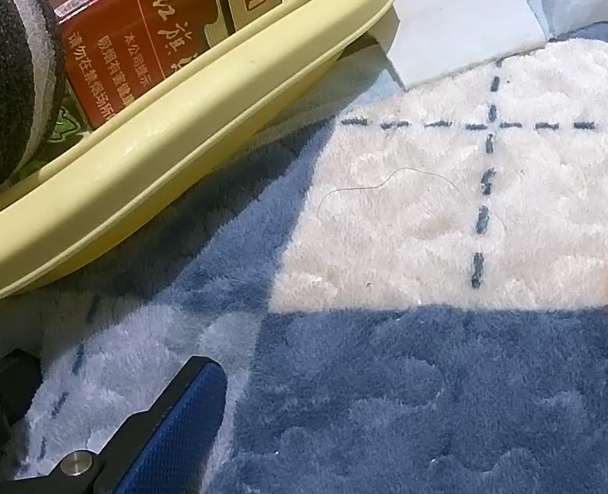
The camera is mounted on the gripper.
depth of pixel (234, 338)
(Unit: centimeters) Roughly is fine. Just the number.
11
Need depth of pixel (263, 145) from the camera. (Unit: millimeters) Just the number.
159
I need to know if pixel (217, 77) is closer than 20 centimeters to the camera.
yes
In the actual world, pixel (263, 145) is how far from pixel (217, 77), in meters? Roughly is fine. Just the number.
0.03
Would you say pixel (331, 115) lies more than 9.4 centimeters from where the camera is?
yes
